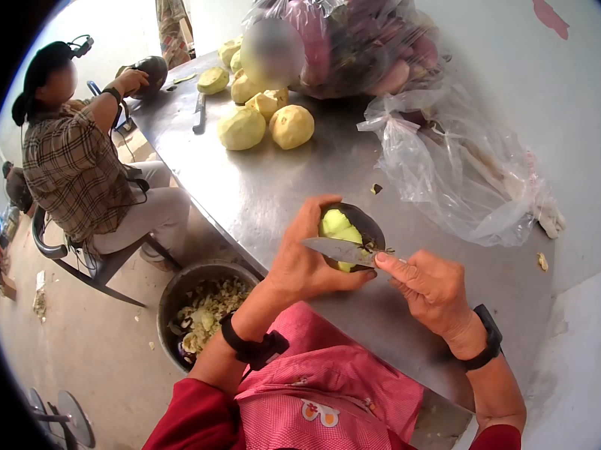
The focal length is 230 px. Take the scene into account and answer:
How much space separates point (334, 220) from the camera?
24.8 centimetres

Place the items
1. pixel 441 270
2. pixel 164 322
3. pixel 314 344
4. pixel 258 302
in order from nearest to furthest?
pixel 441 270
pixel 258 302
pixel 314 344
pixel 164 322

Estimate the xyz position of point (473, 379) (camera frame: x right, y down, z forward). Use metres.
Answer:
(0.218, 0.207, 0.187)

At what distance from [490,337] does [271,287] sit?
283 mm

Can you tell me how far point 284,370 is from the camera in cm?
38.5

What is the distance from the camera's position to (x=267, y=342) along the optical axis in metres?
0.297

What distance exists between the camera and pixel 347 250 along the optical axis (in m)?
0.233

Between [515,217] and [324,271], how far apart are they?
0.430m

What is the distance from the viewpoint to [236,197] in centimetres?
37.6

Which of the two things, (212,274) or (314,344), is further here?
(212,274)

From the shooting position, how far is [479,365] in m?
0.182

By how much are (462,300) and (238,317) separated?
0.269m

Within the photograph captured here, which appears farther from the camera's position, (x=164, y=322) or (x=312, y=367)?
(x=164, y=322)

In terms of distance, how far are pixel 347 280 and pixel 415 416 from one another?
0.464m

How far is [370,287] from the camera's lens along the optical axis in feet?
1.155

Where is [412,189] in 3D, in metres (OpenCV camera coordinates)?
(0.188, -0.061, 0.356)

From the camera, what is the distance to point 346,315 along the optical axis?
0.294 metres

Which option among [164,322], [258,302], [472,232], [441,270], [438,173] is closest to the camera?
[441,270]

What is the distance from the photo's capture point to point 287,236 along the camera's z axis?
26.2 centimetres

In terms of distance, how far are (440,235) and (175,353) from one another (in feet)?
3.647

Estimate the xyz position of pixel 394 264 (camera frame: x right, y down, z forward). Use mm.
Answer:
(95, 41, 222)

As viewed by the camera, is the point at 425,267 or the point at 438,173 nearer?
the point at 425,267

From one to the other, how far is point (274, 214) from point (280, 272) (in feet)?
0.410
